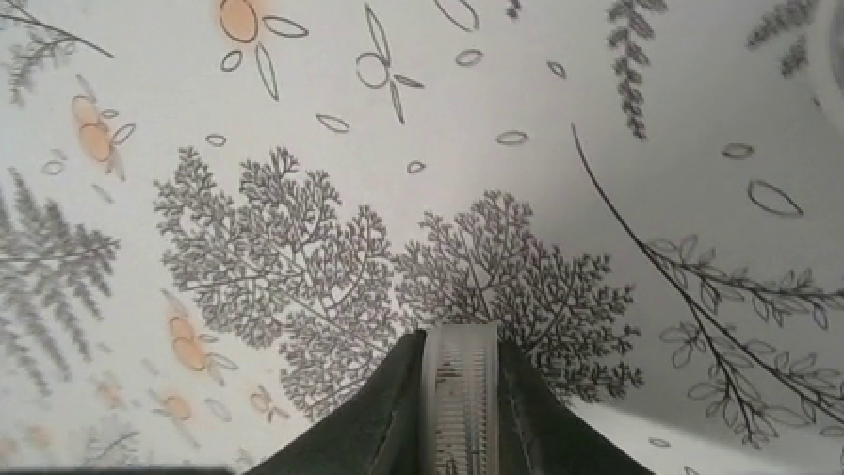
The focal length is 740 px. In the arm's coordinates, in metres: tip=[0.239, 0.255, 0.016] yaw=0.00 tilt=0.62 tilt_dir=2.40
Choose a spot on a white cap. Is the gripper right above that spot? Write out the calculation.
White cap: pixel (462, 462)
Where the gripper would land: (471, 344)
Offset right in the image ≈ 0.015 m
Offset up in the image ≈ -0.001 m
Image right, in the arm's axes = (cos(yaw), sin(yaw)) = (cos(0.00), sin(0.00)) = (1.000, 0.000)
Image up, in the arm's axes = (-sin(yaw), cos(yaw)) = (0.000, 1.000)
Move = offset right × image right + offset up × image up = 0.015 × (1.000, 0.000) + (-0.001) × (0.000, 1.000) = (0.015, -0.001) m
Goal = tip + move = (0.239, 0.255) + (0.015, -0.001) = (0.254, 0.254) m
Length of the move = √(0.015² + (-0.001)²) = 0.015 m
Lined up (within 0.02 m)? 0.015 < 0.02, so yes
